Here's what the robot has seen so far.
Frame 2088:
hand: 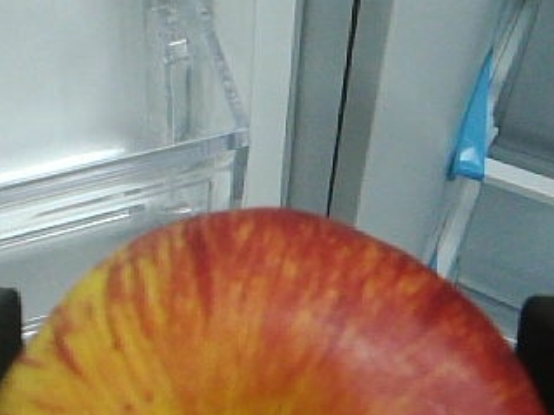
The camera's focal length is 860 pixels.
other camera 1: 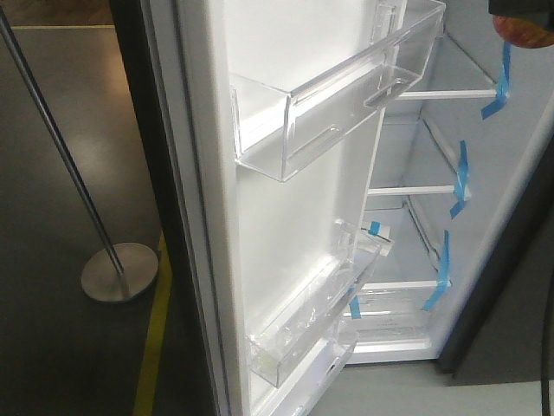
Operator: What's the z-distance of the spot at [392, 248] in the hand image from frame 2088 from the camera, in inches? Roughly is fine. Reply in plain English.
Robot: 4 in, roughly.
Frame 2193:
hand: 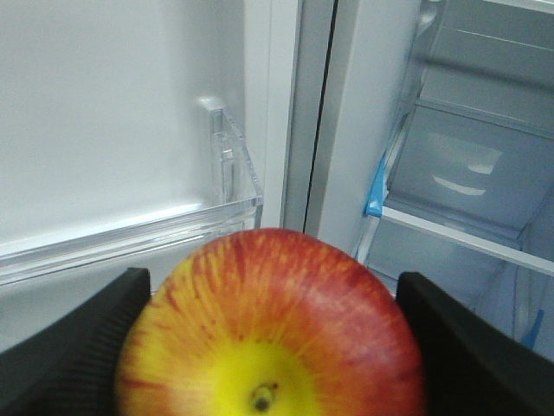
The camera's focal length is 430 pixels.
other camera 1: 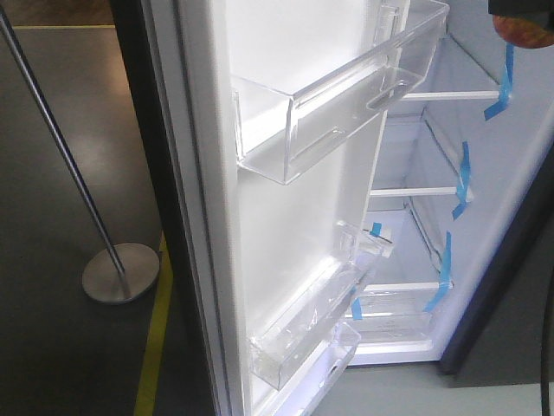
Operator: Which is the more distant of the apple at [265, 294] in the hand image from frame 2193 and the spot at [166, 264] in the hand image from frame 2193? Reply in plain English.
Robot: The spot at [166, 264] in the hand image from frame 2193, by depth.
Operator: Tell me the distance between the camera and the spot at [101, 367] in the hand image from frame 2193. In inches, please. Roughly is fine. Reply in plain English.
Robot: Its depth is about 3 in.
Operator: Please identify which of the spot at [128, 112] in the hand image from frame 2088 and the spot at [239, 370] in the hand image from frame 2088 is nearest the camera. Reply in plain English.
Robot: Should be the spot at [239, 370] in the hand image from frame 2088.
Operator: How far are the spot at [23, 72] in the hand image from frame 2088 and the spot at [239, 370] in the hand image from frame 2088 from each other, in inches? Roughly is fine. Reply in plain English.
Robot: Around 8 in, point to point.
